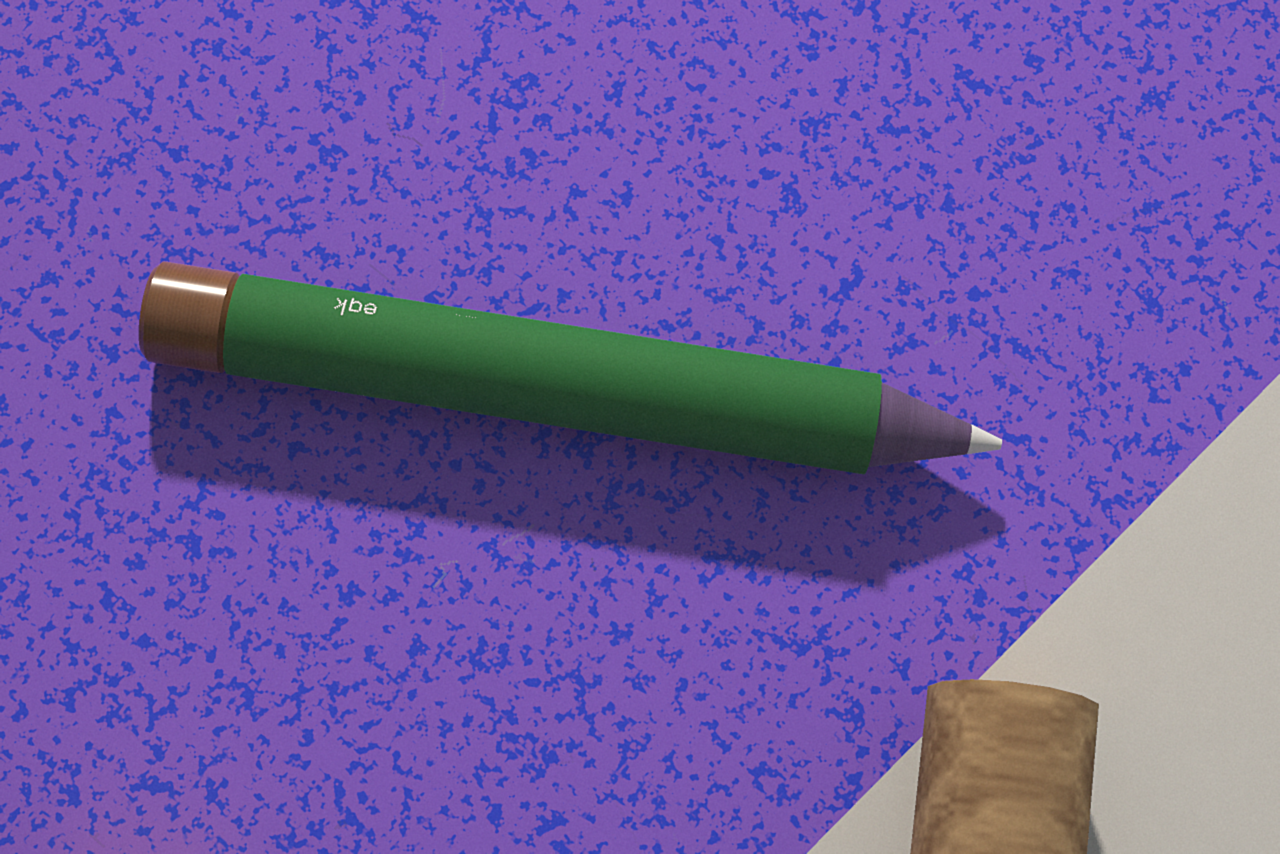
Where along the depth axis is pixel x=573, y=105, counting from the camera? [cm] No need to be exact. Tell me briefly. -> The depth at pixel x=573, y=105 is 36 centimeters.
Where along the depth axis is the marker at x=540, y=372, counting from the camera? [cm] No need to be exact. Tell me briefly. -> The depth at the marker at x=540, y=372 is 33 centimeters.
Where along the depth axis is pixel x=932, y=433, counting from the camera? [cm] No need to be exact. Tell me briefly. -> The depth at pixel x=932, y=433 is 33 centimeters.
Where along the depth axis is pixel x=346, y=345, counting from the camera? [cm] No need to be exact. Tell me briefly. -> The depth at pixel x=346, y=345 is 33 centimeters.
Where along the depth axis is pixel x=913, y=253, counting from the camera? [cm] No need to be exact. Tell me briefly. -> The depth at pixel x=913, y=253 is 35 centimeters.
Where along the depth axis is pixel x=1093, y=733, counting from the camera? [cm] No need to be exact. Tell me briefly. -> The depth at pixel x=1093, y=733 is 31 centimeters.
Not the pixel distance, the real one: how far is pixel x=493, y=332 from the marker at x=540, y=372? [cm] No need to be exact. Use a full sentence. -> The actual distance between pixel x=493, y=332 and the marker at x=540, y=372 is close to 1 centimeter.
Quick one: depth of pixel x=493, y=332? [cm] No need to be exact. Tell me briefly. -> Pixel x=493, y=332 appears at a camera distance of 33 centimeters.
